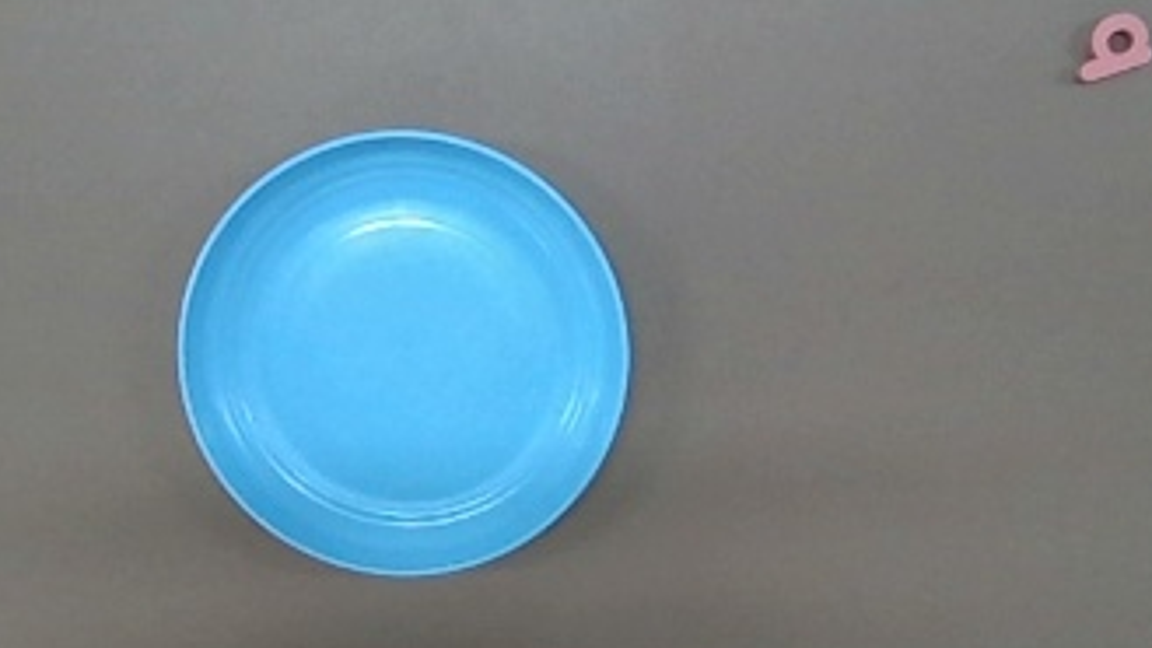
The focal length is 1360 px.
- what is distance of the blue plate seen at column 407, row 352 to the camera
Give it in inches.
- 24.1 in.
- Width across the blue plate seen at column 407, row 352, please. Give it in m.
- 0.198 m.
